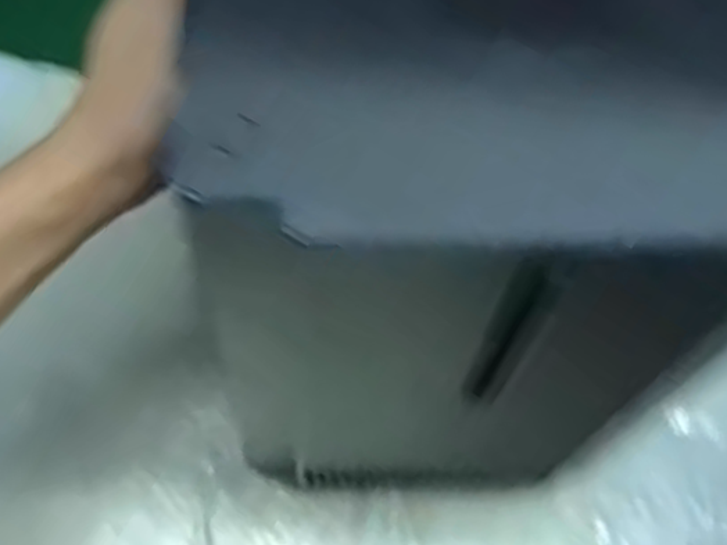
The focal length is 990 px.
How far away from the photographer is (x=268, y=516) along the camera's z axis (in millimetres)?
566

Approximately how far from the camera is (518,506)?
0.574 metres

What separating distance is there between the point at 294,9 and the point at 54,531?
1.264 ft

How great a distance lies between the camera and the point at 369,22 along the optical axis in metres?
0.279

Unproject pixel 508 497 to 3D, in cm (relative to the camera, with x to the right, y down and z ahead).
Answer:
(7.4, 12.1, 57.5)

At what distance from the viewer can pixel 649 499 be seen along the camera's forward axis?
0.585 meters

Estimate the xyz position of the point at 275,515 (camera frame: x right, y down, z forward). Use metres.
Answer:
(-0.053, 0.134, 0.566)

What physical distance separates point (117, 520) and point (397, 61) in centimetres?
37.7

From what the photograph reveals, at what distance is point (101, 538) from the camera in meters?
0.554

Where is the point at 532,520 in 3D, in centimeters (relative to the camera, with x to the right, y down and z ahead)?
(8.6, 13.2, 57.3)

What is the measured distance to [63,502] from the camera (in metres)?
0.558

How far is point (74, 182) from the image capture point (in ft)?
1.160

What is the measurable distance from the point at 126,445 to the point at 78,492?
0.122 feet

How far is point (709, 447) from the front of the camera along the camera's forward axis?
59.5cm

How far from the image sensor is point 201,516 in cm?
56.3
